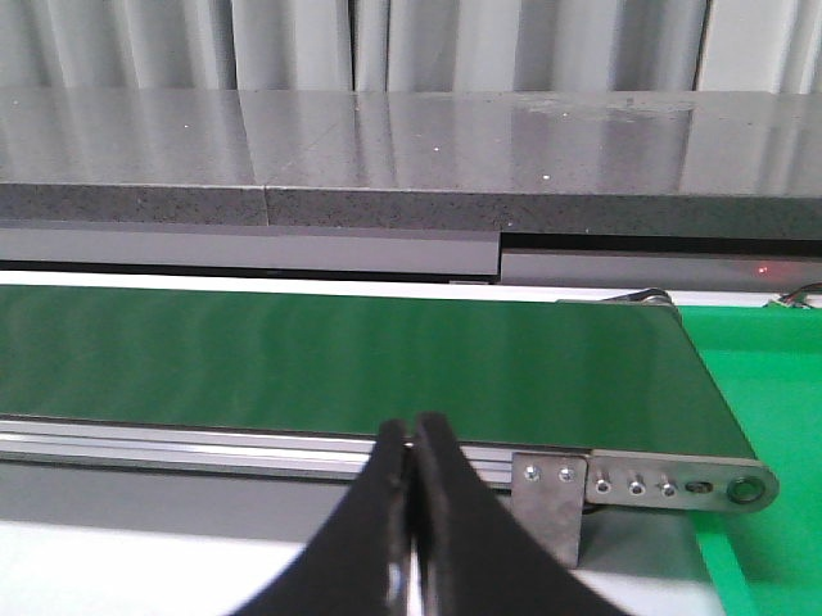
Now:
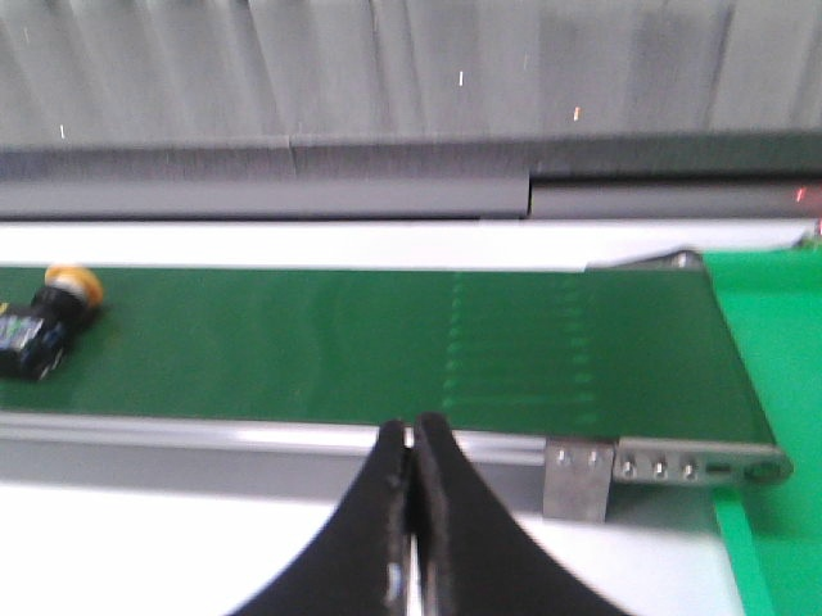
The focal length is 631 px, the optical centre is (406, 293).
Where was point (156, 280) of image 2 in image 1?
[106, 300]
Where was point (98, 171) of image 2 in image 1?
[64, 213]
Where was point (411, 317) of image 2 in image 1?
[374, 339]
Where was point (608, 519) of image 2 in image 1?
[581, 563]
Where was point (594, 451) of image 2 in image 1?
[565, 464]
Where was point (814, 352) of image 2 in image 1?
[791, 403]
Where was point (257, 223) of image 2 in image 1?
[223, 276]
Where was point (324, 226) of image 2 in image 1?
[292, 280]
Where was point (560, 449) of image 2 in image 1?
[528, 461]
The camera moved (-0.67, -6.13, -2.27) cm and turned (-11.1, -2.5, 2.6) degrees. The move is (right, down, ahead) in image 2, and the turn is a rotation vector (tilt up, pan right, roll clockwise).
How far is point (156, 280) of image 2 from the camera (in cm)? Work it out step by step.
Match in image 1: (106, 300)
Lens distortion: small
Without the rotation = (106, 300) rotated by (11.1, 2.5, -2.6) degrees = (133, 191)
Disparity in y = 191 - 280 = -89 px
Pixels from centre = 191 - 293 = -102 px
Depth = (focal length * move down - pixels from centre * move ahead) / disparity = (631 * (-6.13) - (-102) * (-2.27)) / (-89) = (-3868.03 - 231.54) / (-89) = -4099.57 / (-89) = 46.1 cm
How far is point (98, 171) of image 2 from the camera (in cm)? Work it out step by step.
Match in image 1: (64, 213)
Lens distortion: small
Without the rotation = (64, 213) rotated by (11.1, 2.5, -2.6) degrees = (79, 103)
Disparity in y = 103 - 171 = -68 px
Pixels from centre = 103 - 293 = -190 px
Depth = (focal length * move down - pixels from centre * move ahead) / disparity = (631 * (-6.13) - (-190) * (-2.27)) / (-68) = (-3868.03 - 431.3) / (-68) = -4299.33 / (-68) = 63.2 cm
